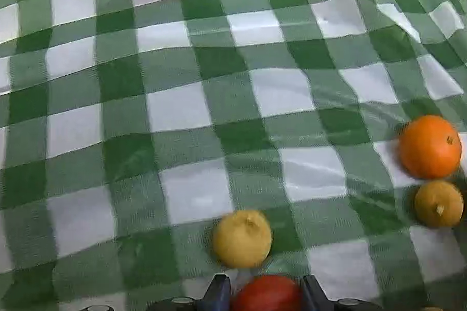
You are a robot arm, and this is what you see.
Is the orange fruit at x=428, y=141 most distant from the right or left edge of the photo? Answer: left
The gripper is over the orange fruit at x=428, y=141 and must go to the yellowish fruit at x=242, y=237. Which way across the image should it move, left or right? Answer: left
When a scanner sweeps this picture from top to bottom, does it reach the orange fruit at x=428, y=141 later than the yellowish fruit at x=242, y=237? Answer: no
